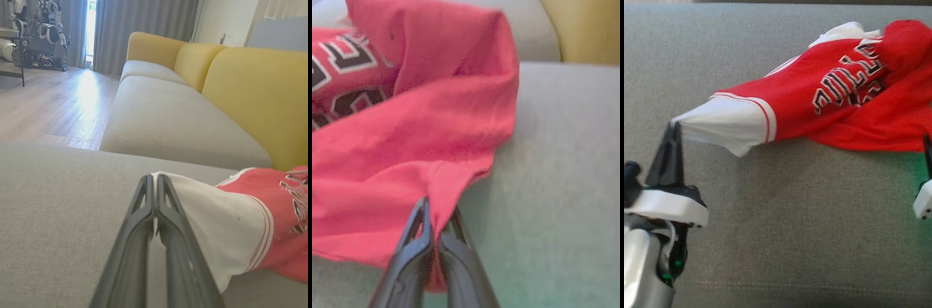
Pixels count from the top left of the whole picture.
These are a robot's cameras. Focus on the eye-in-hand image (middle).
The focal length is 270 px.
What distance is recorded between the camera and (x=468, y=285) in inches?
2.52

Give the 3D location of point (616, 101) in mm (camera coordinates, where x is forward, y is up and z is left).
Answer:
(252, 44, -127)

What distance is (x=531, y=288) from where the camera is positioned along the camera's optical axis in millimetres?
125

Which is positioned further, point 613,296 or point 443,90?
point 443,90

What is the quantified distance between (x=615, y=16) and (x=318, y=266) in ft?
1.612

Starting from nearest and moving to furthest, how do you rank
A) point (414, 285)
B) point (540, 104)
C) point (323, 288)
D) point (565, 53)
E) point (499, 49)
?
point (414, 285)
point (323, 288)
point (499, 49)
point (540, 104)
point (565, 53)

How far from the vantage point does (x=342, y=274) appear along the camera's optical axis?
12.3 cm

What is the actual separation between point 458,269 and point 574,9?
55.2 centimetres

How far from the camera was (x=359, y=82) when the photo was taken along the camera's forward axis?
0.577 ft

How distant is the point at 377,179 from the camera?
0.440ft

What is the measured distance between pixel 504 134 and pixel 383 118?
0.253ft

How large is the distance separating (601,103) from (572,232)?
143mm

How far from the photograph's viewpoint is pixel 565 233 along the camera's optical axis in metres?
0.147

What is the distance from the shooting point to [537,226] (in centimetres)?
14.9

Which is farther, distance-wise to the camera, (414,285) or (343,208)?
(343,208)

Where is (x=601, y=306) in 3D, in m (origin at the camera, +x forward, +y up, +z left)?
(0.121, -0.068, -0.061)

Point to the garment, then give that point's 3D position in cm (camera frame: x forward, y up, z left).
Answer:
[328, 183], at (12.8, -1.4, 6.9)

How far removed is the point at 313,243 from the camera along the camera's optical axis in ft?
0.397
